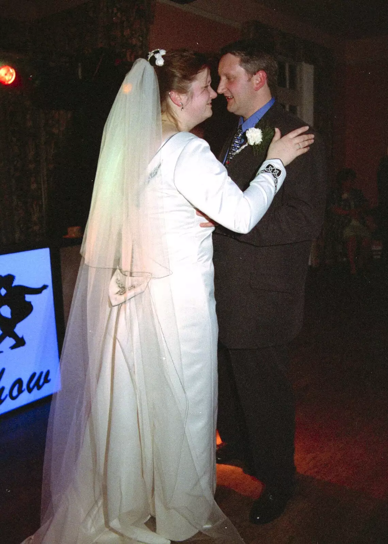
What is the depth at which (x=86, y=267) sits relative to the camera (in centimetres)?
173

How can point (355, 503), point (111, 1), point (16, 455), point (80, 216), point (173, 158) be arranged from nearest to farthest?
point (173, 158) < point (355, 503) < point (16, 455) < point (111, 1) < point (80, 216)

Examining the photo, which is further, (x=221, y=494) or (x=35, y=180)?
(x=35, y=180)

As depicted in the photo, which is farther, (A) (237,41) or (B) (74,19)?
(B) (74,19)

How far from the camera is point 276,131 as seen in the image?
5.83 ft

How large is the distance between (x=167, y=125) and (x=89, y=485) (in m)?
1.27

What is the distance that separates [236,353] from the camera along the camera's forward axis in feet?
6.35

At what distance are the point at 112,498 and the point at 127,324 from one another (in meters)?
0.57

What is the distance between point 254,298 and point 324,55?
6717mm

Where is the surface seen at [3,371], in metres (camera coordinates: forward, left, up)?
(2.70, 1.03, -0.54)

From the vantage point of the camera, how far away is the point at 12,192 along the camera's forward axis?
6.54 m

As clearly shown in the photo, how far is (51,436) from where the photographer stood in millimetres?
1797

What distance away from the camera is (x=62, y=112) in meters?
6.12

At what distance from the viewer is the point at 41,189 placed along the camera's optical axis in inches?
259

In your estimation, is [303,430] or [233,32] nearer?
[303,430]

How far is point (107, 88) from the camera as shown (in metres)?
4.43

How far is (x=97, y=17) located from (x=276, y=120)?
437 cm

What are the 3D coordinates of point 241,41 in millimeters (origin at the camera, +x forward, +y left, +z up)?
(2004, -190, 926)

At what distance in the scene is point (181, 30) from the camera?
5.23 metres

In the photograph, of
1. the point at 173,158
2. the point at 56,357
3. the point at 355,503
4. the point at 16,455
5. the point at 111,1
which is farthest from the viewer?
the point at 111,1

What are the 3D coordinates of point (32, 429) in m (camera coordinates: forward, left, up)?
(2.69, 0.87, -0.85)

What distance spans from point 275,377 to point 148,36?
411 cm

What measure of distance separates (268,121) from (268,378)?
979 millimetres
